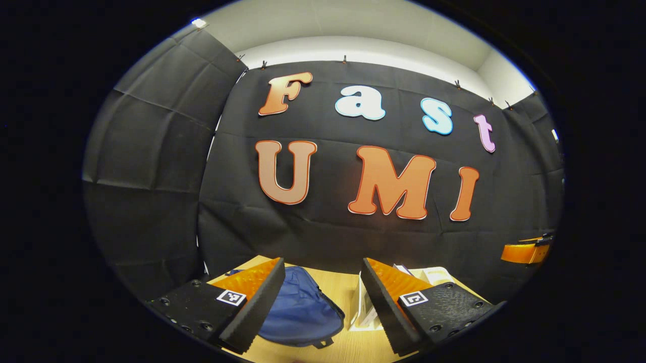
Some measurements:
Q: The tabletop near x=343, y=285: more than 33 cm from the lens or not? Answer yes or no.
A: yes
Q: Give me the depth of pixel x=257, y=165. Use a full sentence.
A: Measured from the camera, pixel x=257, y=165 is 81.5 cm away.
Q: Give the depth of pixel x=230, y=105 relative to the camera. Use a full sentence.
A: Pixel x=230, y=105 lies at roughly 84.3 cm from the camera.
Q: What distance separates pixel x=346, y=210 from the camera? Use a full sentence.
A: The z-distance from the camera to pixel x=346, y=210 is 73.5 cm.
